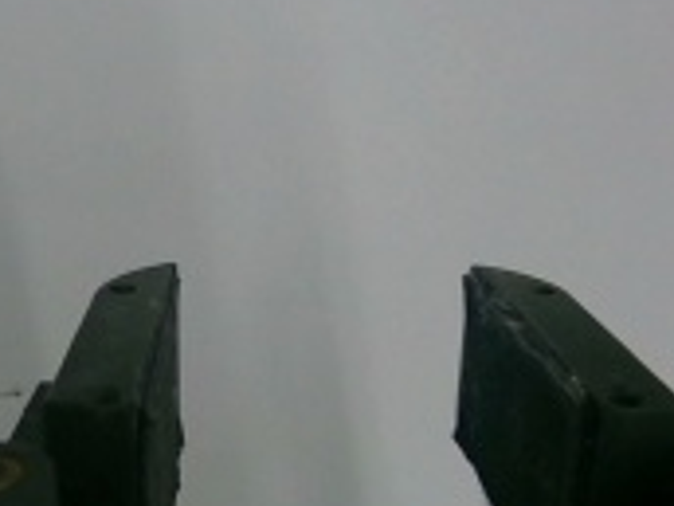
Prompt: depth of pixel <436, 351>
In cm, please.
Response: Maybe 19.9 cm.

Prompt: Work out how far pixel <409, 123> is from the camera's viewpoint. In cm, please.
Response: About 20.1 cm.

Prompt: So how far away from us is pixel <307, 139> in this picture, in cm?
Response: Its depth is about 18.4 cm.

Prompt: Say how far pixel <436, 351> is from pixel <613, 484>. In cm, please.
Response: That's roughly 12.4 cm.

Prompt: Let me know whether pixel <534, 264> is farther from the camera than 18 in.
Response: No

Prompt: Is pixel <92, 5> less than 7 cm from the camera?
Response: No

